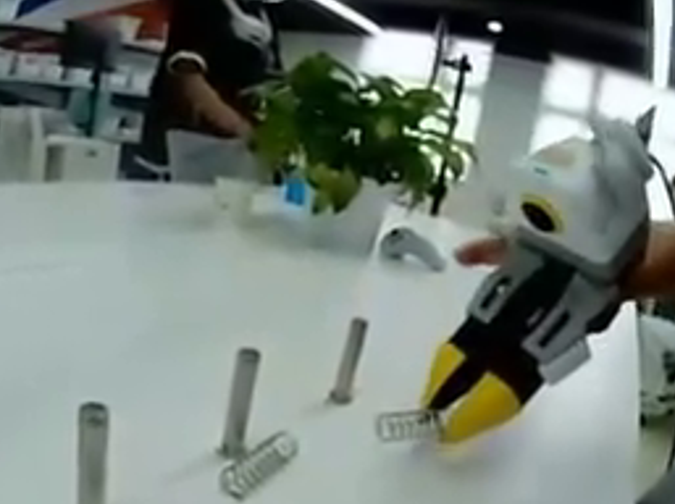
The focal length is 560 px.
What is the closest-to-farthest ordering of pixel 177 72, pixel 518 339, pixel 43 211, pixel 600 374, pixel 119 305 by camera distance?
pixel 518 339 → pixel 119 305 → pixel 600 374 → pixel 43 211 → pixel 177 72

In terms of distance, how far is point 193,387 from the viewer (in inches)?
13.14

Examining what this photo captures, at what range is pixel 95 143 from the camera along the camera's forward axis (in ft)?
9.65

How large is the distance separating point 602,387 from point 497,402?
313 mm

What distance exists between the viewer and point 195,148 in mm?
1457

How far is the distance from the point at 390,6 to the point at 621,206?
5.33 meters

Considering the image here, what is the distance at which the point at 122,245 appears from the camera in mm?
665

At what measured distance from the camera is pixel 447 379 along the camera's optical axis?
31.4 centimetres

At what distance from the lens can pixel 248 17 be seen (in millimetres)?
1438

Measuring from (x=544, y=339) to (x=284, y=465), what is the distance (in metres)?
0.16

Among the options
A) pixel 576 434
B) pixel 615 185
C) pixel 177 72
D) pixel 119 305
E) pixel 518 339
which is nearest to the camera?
pixel 615 185

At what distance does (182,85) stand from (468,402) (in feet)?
4.38

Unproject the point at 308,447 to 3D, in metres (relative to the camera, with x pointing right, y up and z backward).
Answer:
(-0.016, -0.109, -0.296)

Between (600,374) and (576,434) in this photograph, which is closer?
(576,434)

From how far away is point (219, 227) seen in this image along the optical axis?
3.007ft

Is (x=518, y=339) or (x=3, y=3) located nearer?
(x=518, y=339)

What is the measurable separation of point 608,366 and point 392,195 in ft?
1.48

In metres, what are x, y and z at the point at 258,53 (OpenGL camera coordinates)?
(-0.209, 0.563, -1.482)

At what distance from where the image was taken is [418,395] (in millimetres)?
403

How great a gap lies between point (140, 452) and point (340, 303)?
368mm

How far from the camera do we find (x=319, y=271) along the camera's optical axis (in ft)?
2.42

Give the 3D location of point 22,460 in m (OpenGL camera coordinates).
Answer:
(-0.149, -0.093, -0.217)

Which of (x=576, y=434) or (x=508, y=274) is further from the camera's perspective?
(x=576, y=434)
